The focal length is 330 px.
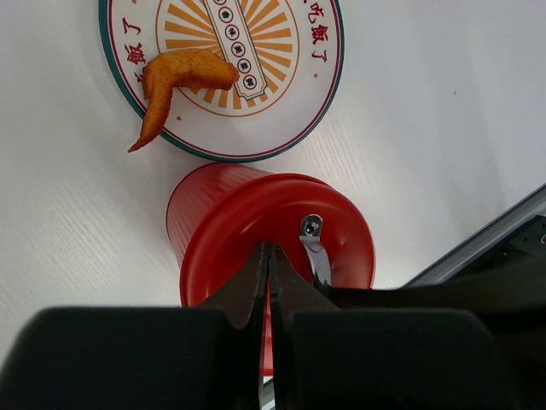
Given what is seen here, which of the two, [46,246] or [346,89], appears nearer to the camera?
[46,246]

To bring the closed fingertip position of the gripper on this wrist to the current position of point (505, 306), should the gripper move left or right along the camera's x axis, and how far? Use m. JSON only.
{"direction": "right", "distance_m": 0.070}

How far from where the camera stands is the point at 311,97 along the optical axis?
30.9 cm

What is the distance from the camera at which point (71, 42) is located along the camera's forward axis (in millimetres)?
245

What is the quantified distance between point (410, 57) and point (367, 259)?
0.27 metres

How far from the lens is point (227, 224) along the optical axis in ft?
0.50

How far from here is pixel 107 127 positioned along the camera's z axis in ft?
0.87

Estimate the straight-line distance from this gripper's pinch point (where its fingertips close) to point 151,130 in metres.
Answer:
0.15

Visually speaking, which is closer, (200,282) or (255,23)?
(200,282)

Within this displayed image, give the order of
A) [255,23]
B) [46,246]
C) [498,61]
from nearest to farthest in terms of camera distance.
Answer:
[46,246] → [255,23] → [498,61]

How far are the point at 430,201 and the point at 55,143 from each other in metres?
0.39

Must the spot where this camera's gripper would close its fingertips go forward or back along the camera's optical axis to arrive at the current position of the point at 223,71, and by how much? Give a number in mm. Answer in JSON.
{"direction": "forward", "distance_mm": 112}

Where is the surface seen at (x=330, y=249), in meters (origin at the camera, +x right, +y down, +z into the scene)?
(0.029, 0.022, 0.173)

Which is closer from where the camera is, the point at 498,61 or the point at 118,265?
the point at 118,265

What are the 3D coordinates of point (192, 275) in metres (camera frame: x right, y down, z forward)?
(-0.038, 0.031, 0.152)

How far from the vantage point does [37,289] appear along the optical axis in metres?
0.27

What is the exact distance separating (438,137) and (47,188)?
40.0 cm

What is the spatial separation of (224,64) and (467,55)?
0.968ft

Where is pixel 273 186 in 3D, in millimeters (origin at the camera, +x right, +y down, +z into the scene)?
(0, -10, 160)

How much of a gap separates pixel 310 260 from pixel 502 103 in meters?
0.41

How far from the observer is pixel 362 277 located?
0.19m

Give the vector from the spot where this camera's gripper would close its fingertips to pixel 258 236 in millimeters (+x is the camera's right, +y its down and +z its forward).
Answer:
(-5, -6, 7)

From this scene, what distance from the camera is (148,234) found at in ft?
0.96

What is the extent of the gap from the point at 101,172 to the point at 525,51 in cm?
50.6

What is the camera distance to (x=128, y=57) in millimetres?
248

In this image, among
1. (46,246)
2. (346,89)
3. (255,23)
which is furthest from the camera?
(346,89)

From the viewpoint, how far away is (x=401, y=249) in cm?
40.3
